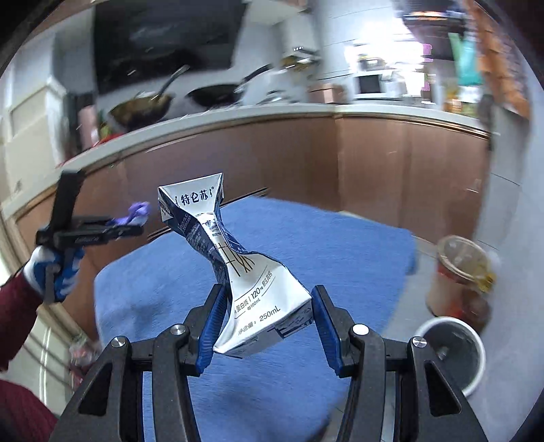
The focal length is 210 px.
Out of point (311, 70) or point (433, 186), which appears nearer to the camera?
point (433, 186)

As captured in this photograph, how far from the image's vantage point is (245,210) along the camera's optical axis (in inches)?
25.04

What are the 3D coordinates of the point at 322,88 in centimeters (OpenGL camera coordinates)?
(40.3, 110.9, -124.5)

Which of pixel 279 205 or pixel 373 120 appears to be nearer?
pixel 279 205

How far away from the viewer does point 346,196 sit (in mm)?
1288

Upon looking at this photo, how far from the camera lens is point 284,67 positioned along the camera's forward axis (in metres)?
1.265

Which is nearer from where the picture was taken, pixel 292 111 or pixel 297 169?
pixel 292 111

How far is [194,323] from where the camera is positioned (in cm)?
7.9

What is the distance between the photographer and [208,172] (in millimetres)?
742

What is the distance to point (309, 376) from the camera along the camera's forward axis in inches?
7.99

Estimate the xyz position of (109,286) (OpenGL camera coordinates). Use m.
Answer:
(-0.387, -0.120, -0.390)

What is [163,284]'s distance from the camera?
0.382m

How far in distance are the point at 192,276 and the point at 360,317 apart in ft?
1.041

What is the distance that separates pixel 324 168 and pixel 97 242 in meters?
1.149

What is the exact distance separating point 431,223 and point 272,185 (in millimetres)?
875

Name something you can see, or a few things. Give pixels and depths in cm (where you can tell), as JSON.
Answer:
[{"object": "orange lid", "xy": [459, 272]}, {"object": "towel", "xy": [170, 292], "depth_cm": 35.9}, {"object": "white-rimmed bin", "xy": [452, 354]}, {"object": "wrapper", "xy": [136, 213], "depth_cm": 27.5}]

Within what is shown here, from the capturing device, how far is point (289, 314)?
90 mm

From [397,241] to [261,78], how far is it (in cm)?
147.2
